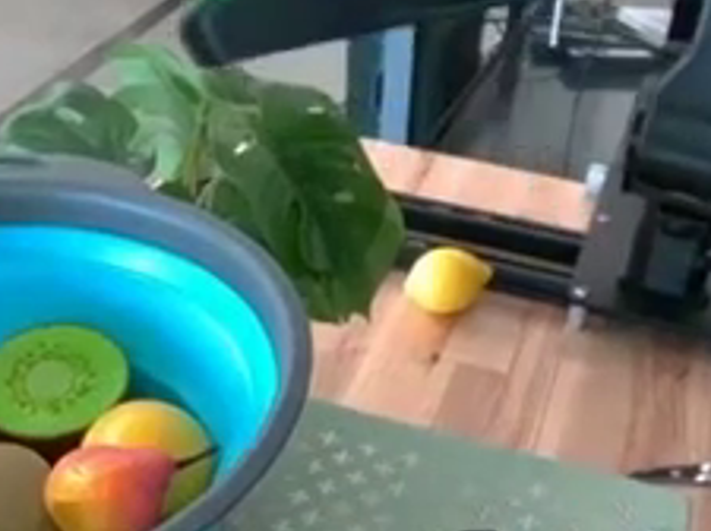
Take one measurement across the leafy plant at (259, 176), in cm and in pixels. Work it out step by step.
Real span ≈ 15.5 cm
Opposite edges: (80, 85), (398, 246)
Apparent span = √((398 − 80)² + (246 − 85)²) = 356 px
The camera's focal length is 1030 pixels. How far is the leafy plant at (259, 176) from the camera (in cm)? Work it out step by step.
Distance = focal length × real span / apparent span = 1030 × 15.5 / 356 = 44.8 cm
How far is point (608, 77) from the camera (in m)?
2.724
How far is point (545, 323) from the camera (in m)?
0.711
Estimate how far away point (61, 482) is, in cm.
27.9
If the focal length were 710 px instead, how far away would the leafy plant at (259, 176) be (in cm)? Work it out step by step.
Distance = focal length × real span / apparent span = 710 × 15.5 / 356 = 30.9 cm
